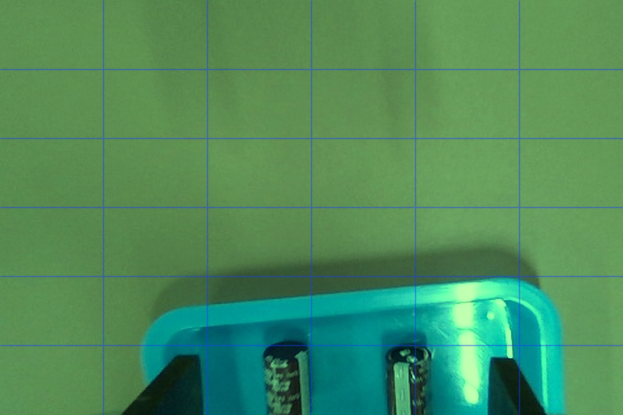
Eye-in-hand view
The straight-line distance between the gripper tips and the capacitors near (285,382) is 16 centimeters.
